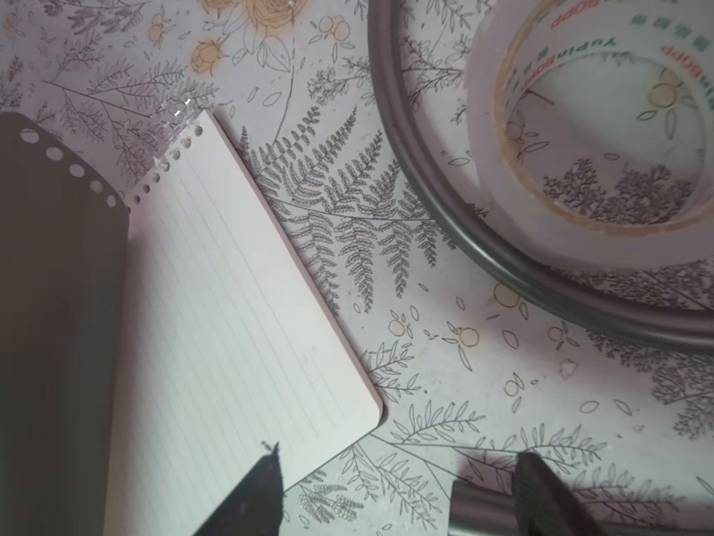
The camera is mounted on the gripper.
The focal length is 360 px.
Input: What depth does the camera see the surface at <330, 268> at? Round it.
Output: 0.18 meters.
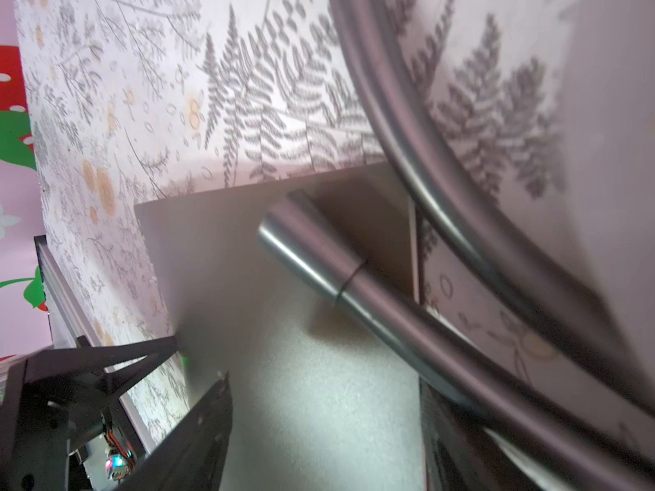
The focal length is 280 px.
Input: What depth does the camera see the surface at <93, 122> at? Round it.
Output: 0.23 meters.
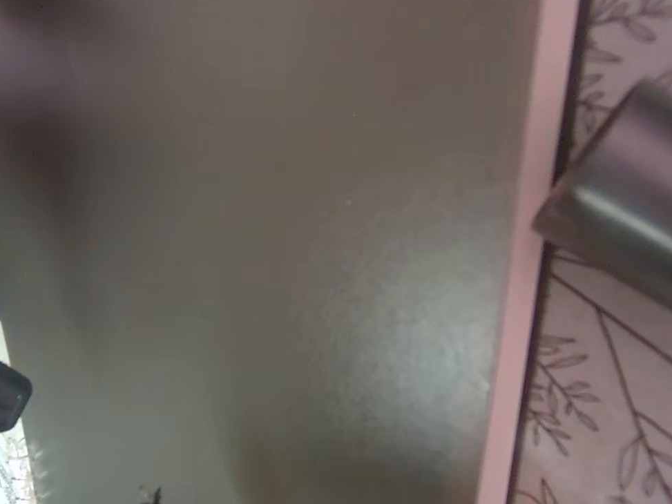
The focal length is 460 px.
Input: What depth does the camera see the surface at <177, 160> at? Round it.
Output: 0.09 meters.
